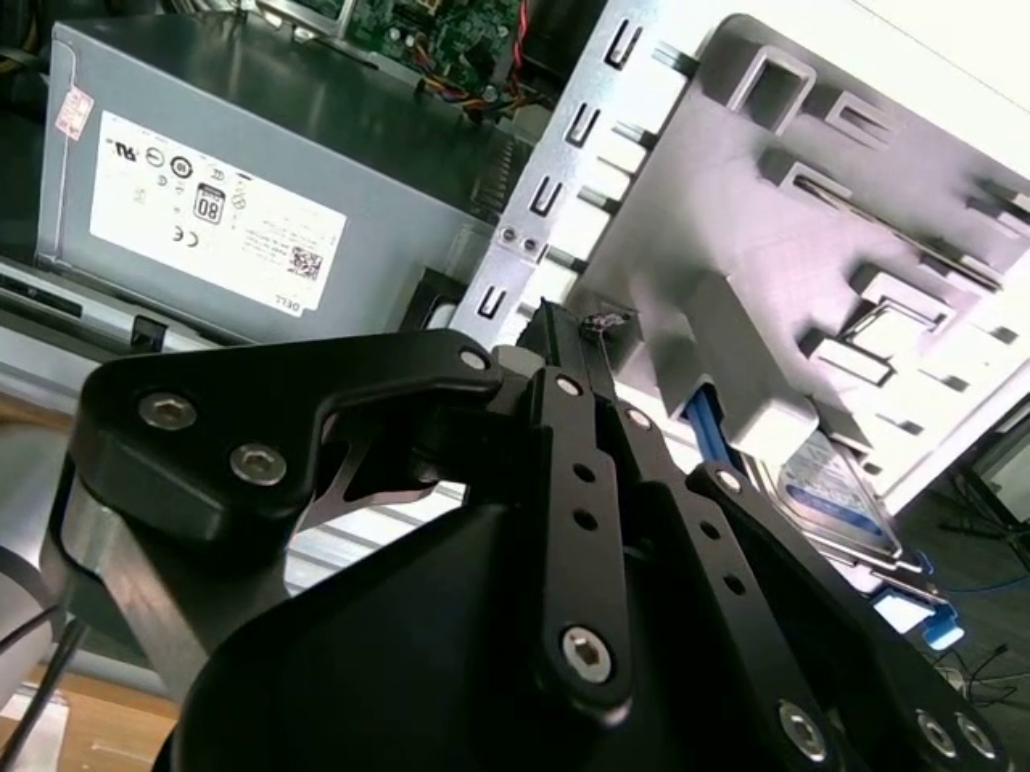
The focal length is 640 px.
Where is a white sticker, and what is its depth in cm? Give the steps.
Position in the image: (173, 205)
Edges: (96, 172), (330, 267)
Size in the image = √((330 − 96)² + (267 − 172)²) = 253 px
Real size ≈ 7.7 cm
Depth = focal length × real size / size in the image = 640 × 7.7 / 253 = 19.5 cm
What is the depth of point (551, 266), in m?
0.378
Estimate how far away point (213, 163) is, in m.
0.197
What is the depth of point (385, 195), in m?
0.201
